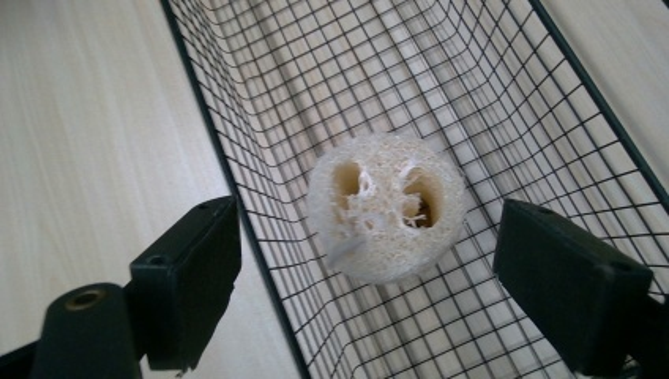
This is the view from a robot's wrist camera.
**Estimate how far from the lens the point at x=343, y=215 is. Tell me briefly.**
Approximately 13.1 cm.

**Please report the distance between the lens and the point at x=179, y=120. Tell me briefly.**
Depth: 24.3 cm.

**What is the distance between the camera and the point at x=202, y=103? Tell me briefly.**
The point at x=202, y=103 sits about 15.1 cm away.

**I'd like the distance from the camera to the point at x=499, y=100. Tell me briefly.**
Roughly 20.9 cm.

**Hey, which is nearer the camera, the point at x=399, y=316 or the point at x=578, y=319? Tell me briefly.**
Closer: the point at x=578, y=319

